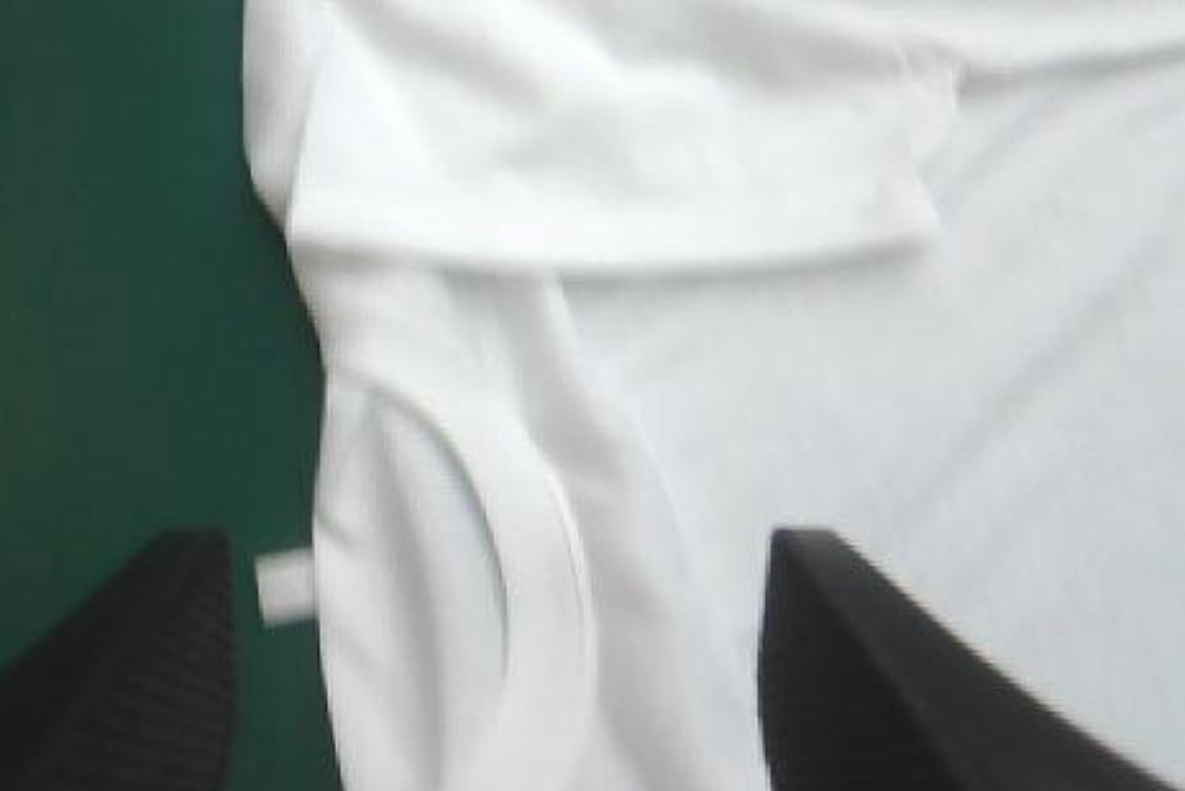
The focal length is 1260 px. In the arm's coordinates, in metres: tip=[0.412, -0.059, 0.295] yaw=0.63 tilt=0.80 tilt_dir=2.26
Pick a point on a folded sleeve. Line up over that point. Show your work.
Folded sleeve: pixel (579, 93)
Spot straight below the gripper: (561, 775)
Error right in the image ≈ 0.015 m
Error up in the image ≈ 0.186 m
Image right, in the arm's axes = (cos(yaw), sin(yaw)) = (cos(0.63), sin(0.63)) = (0.808, 0.589)
Image up, in the arm's axes = (-sin(yaw), cos(yaw)) = (-0.589, 0.808)
Move = error right × image right + error up × image up = 0.015 × (0.808, 0.589) + 0.186 × (-0.589, 0.808) = (-0.097, 0.159) m
Goal = tip + move = (0.412, -0.059) + (-0.097, 0.159) = (0.315, 0.100) m
Distance to move = √((-0.097)² + 0.159²) = 0.186 m
Lined up to begin with (within 0.02 m)? 0.186 ≥ 0.02, so no
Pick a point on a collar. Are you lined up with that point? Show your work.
Collar: pixel (515, 684)
Spot straight below the gripper: (561, 775)
Error right in the image ≈ -0.010 m
Error up in the image ≈ 0.021 m
Image right, in the arm's axes = (cos(yaw), sin(yaw)) = (cos(0.63), sin(0.63)) = (0.808, 0.589)
Image up, in the arm's axes = (-sin(yaw), cos(yaw)) = (-0.589, 0.808)
Move = error right × image right + error up × image up = -0.010 × (0.808, 0.589) + 0.021 × (-0.589, 0.808) = (-0.020, 0.011) m
Goal = tip + move = (0.412, -0.059) + (-0.020, 0.011) = (0.392, -0.048) m
Distance to move = √((-0.020)² + 0.011²) = 0.023 m
Lined up (within 0.02 m)? 0.023 ≥ 0.02, so no
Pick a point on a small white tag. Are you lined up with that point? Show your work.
Small white tag: pixel (285, 587)
Spot straight below the gripper: (561, 775)
Error right in the image ≈ -0.072 m
Error up in the image ≈ 0.049 m
Image right, in the arm's axes = (cos(yaw), sin(yaw)) = (cos(0.63), sin(0.63)) = (0.808, 0.589)
Image up, in the arm's axes = (-sin(yaw), cos(yaw)) = (-0.589, 0.808)
Move = error right × image right + error up × image up = -0.072 × (0.808, 0.589) + 0.049 × (-0.589, 0.808) = (-0.087, -0.003) m
Goal = tip + move = (0.412, -0.059) + (-0.087, -0.003) = (0.325, -0.062) m
Distance to move = √((-0.087)² + (-0.003)²) = 0.087 m
Lined up (within 0.02 m)? 0.087 ≥ 0.02, so no
